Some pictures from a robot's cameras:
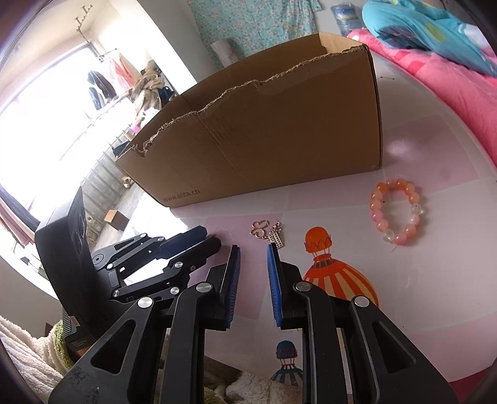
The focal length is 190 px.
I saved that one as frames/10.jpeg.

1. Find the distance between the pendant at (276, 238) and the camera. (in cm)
Approximately 16.1 centimeters.
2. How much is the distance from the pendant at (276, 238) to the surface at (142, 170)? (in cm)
Approximately 18.1 centimeters.
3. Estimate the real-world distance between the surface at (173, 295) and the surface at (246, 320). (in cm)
Approximately 5.8 centimeters.
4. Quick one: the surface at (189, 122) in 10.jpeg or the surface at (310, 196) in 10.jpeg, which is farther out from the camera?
The surface at (310, 196) in 10.jpeg.
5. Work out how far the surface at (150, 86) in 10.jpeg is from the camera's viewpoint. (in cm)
Approximately 159.9 centimeters.
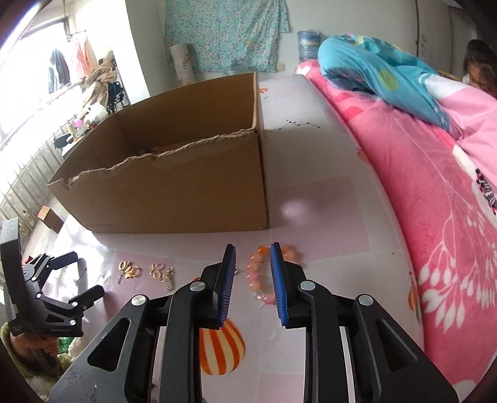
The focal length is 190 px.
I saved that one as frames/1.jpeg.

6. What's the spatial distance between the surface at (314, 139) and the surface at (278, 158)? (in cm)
Approximately 7.0 centimeters.
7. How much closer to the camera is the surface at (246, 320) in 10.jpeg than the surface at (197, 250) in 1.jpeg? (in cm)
6.5 centimeters.
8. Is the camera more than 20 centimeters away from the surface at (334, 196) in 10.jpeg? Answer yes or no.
No.
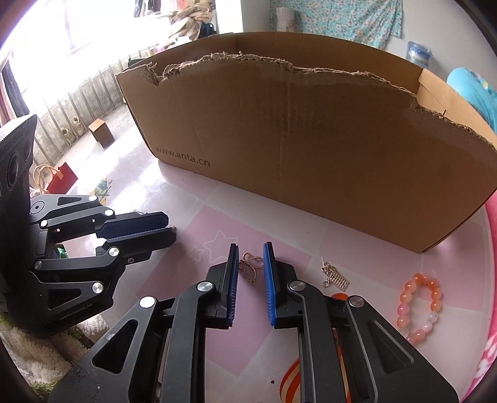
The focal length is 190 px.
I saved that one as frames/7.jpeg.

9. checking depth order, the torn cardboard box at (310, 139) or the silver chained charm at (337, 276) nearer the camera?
The torn cardboard box.
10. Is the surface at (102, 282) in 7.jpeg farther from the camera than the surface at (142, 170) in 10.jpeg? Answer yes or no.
No.
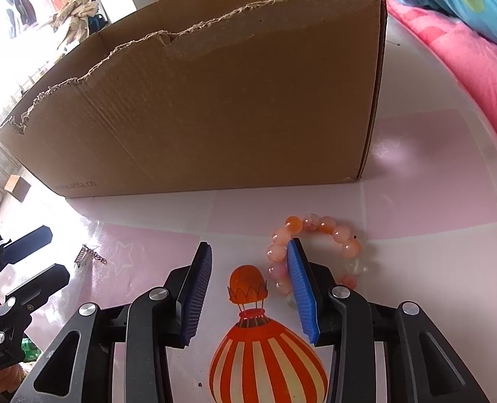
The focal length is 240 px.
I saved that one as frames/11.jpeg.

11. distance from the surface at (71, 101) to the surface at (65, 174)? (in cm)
Approximately 9.9 centimeters.
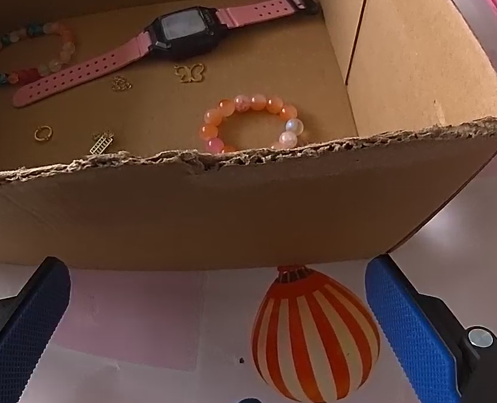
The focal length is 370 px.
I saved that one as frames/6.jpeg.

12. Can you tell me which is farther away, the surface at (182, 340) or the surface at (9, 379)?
The surface at (182, 340).
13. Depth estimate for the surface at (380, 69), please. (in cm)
Approximately 15.6 centimeters.
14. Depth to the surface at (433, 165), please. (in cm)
Approximately 8.3 centimeters.
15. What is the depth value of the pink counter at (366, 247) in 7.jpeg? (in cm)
Approximately 12.5 centimeters.
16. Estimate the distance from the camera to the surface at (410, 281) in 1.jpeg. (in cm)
Approximately 12.1 centimeters.
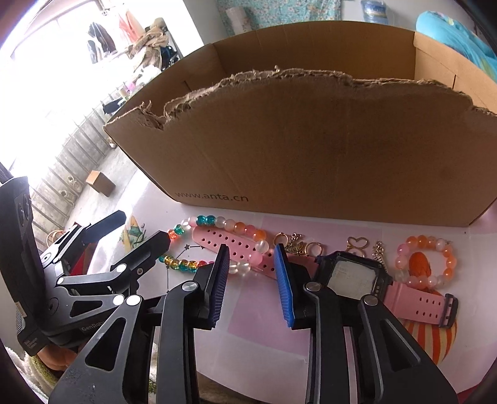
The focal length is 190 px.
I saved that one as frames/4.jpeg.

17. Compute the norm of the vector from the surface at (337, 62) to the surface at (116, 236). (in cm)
Approximately 32.9 centimeters.
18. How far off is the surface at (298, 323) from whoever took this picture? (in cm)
Approximately 6.4 centimeters.
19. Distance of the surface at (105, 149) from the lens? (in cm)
Approximately 180.4 centimeters.
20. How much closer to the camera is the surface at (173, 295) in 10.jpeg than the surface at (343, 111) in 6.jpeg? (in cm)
9.4 centimeters.
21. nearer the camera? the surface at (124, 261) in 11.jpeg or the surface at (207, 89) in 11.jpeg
The surface at (207, 89) in 11.jpeg.
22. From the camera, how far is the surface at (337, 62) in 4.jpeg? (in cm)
Approximately 16.7 centimeters.
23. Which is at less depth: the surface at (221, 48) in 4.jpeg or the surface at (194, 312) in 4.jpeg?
The surface at (194, 312) in 4.jpeg.
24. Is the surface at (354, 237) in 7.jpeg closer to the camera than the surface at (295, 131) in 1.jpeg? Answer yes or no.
Yes.
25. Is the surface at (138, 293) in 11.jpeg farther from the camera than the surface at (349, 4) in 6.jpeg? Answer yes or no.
No.
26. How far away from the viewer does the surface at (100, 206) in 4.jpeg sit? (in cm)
Approximately 118.2 centimeters.
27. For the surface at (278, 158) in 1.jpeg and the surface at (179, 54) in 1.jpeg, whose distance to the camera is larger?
The surface at (179, 54) in 1.jpeg.
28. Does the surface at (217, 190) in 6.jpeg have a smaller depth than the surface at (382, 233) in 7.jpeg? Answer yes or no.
Yes.
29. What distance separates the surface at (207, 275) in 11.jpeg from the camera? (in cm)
Approximately 11.0 centimeters.
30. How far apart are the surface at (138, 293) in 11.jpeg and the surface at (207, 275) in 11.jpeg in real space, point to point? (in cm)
Approximately 6.2 centimeters.
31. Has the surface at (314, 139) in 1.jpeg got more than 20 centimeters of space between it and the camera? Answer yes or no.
Yes.
